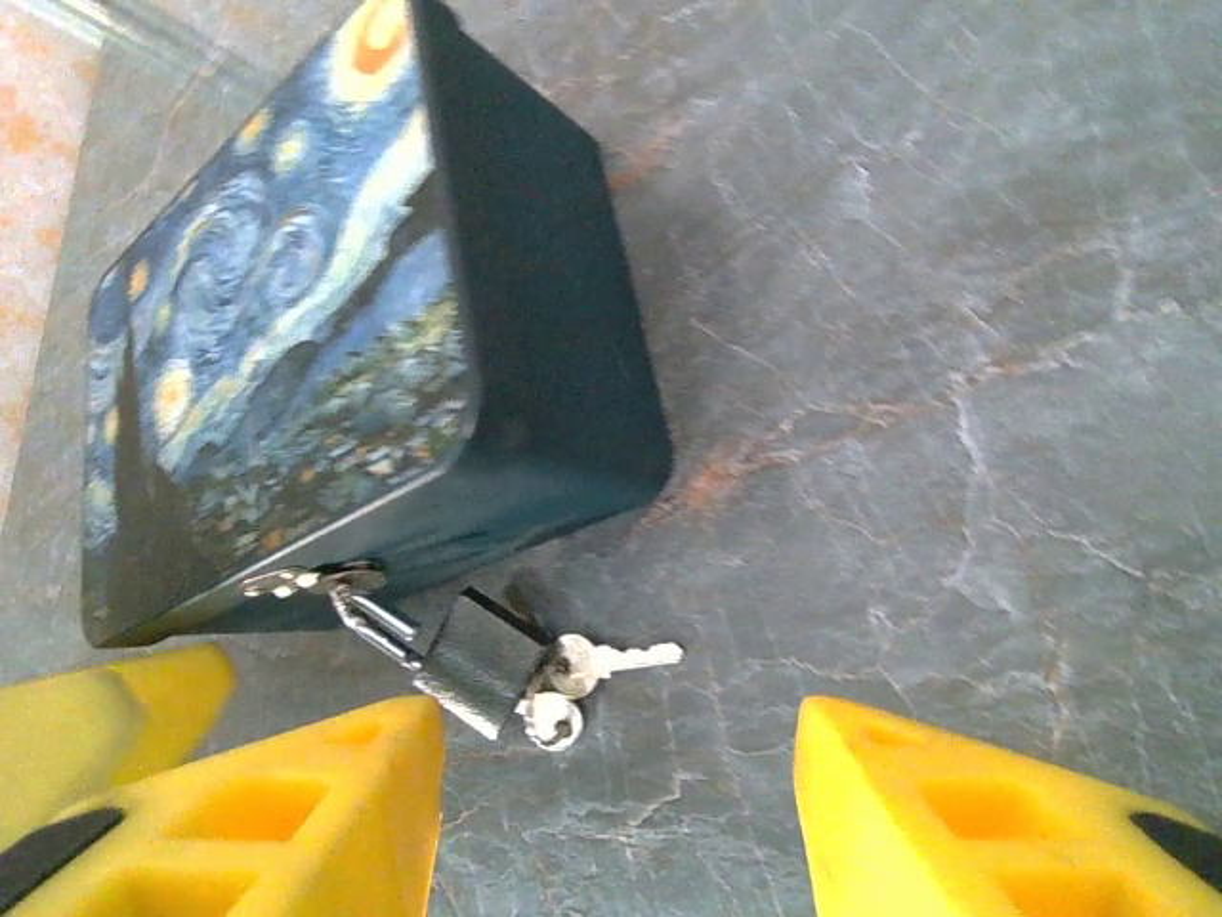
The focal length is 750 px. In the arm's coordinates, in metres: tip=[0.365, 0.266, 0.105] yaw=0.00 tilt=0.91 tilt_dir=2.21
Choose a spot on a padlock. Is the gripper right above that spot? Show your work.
Padlock: at (468, 660)
Going straight down, the gripper lands at: (861, 689)
Offset right in the picture: about -0.099 m
Offset up in the picture: about 0.005 m
Picture right, in the arm's axes = (cos(yaw), sin(yaw)) = (cos(0.00), sin(0.00)) = (1.000, 0.000)
Picture up, in the arm's axes = (-sin(yaw), cos(yaw)) = (0.000, 1.000)
Move = offset right * picture right + offset up * picture up = -0.099 * (1.000, 0.000) + 0.005 * (0.000, 1.000) = (-0.099, 0.005) m
New position = tip + move = (0.365, 0.266) + (-0.099, 0.005) = (0.266, 0.271) m
Length of the move = sqrt((-0.099)^2 + 0.005^2) = 0.099 m
Lined up (within 0.02 m)? 0.099 >= 0.02, so no
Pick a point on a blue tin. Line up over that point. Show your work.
Blue tin: at (285, 383)
Going straight down, the gripper lands at: (861, 689)
Offset right in the picture: about -0.103 m
Offset up in the picture: about 0.069 m
Picture right, in the arm's axes = (cos(yaw), sin(yaw)) = (cos(0.00), sin(0.00)) = (1.000, 0.000)
Picture up, in the arm's axes = (-sin(yaw), cos(yaw)) = (0.000, 1.000)
Move = offset right * picture right + offset up * picture up = -0.103 * (1.000, 0.000) + 0.069 * (0.000, 1.000) = (-0.103, 0.069) m
New position = tip + move = (0.365, 0.266) + (-0.103, 0.069) = (0.262, 0.335) m
Length of the move = sqrt((-0.103)^2 + 0.069^2) = 0.124 m
Lined up before the move (within 0.02 m)? 0.124 >= 0.02, so no
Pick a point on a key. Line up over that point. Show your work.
Key: at (621, 660)
Going straight down, the gripper lands at: (861, 689)
Offset right in the picture: about -0.062 m
Offset up in the picture: about 0.005 m
Picture right, in the arm's axes = (cos(yaw), sin(yaw)) = (cos(0.00), sin(0.00)) = (1.000, 0.000)
Picture up, in the arm's axes = (-sin(yaw), cos(yaw)) = (0.000, 1.000)
Move = offset right * picture right + offset up * picture up = -0.062 * (1.000, 0.000) + 0.005 * (0.000, 1.000) = (-0.062, 0.005) m
New position = tip + move = (0.365, 0.266) + (-0.062, 0.005) = (0.303, 0.271) m
Length of the move = sqrt((-0.062)^2 + 0.005^2) = 0.062 m
Lined up before the move (within 0.02 m)? 0.062 >= 0.02, so no
